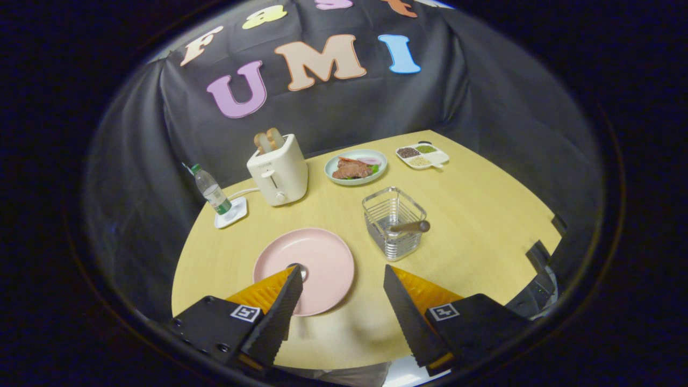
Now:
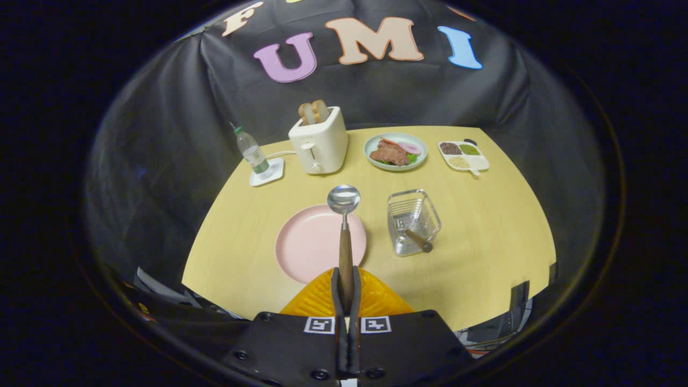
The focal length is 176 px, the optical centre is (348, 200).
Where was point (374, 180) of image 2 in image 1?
[342, 198]
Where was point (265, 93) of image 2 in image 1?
[218, 131]
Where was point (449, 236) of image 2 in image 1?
[436, 228]
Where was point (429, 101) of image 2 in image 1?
[375, 115]
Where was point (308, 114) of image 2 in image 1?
[263, 143]
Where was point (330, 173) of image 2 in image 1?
[296, 201]
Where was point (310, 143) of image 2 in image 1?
[270, 171]
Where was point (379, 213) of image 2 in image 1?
[356, 227]
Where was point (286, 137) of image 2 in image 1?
[245, 175]
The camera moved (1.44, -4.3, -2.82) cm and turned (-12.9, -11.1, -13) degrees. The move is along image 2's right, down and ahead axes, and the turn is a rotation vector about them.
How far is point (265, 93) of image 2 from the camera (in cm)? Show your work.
Same point in image 1: (218, 131)
Lens distortion: too large to triangulate
Estimated depth ≈ 63.1 cm
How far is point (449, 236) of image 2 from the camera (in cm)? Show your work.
Same point in image 1: (436, 228)
Lens distortion: too large to triangulate
Estimated depth ≈ 32.4 cm
